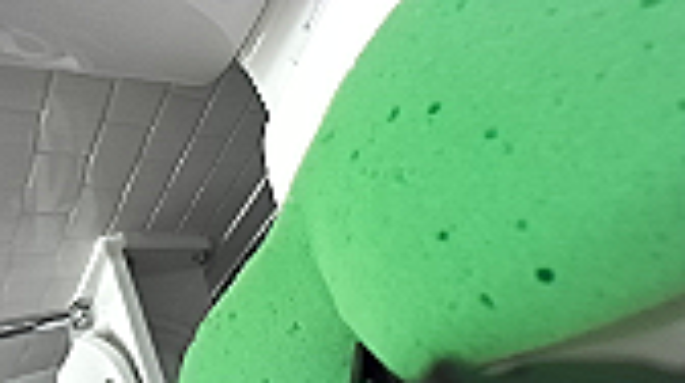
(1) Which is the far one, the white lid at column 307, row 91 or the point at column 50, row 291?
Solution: the point at column 50, row 291
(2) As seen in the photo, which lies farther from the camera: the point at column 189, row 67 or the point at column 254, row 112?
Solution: the point at column 254, row 112
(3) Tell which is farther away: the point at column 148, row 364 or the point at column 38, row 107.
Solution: the point at column 148, row 364
